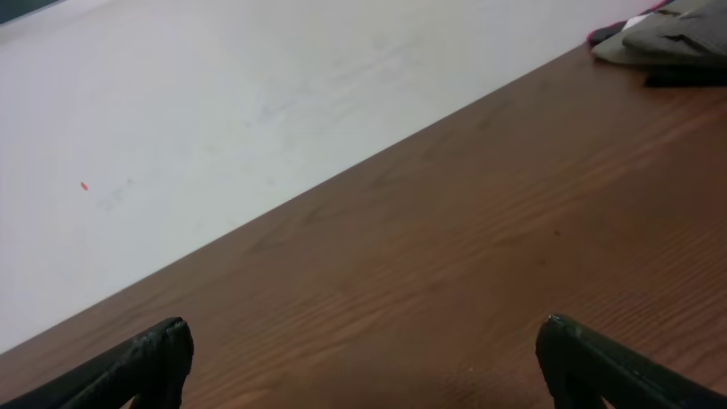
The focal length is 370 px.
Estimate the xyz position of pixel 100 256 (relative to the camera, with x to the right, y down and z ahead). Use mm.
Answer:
(-411, 79, 564)

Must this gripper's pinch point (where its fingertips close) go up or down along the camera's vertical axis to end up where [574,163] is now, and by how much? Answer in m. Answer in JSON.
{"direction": "up", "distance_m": 0.081}

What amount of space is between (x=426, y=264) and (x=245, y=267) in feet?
0.85

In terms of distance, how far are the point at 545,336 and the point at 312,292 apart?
32.9 centimetres

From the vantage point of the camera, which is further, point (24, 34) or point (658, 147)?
point (24, 34)

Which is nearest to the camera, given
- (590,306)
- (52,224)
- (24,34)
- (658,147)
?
(590,306)

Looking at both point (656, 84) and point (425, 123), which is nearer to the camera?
point (656, 84)

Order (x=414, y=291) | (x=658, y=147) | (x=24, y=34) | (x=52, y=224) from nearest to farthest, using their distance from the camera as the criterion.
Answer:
(x=414, y=291), (x=658, y=147), (x=24, y=34), (x=52, y=224)

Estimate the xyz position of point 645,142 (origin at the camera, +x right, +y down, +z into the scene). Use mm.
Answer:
(300, -67, 393)

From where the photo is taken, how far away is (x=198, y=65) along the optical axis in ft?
1.69

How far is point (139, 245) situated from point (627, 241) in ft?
2.09

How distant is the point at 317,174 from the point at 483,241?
13.41 inches

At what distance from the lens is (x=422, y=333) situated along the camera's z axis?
0.992 ft

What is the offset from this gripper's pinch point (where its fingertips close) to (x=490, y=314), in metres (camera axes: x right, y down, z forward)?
(0.099, 0.053, 0.198)

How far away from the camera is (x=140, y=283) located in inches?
23.04

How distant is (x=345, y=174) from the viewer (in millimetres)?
625

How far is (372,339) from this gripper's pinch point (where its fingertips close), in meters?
0.24

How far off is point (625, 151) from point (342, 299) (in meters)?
0.34

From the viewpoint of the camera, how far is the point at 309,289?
16.05 inches

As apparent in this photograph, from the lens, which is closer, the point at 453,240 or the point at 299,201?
the point at 453,240

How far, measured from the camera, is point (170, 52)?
50.1cm

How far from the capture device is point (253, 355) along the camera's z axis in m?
0.35

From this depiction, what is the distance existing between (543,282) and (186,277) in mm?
475

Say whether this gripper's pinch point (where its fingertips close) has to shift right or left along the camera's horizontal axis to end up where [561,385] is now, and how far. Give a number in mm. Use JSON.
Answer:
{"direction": "right", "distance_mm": 46}

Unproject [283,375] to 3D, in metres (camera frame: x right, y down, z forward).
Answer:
(-0.073, 0.149, 0.321)

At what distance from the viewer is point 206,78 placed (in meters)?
0.52

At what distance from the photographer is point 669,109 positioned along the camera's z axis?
1.395 feet
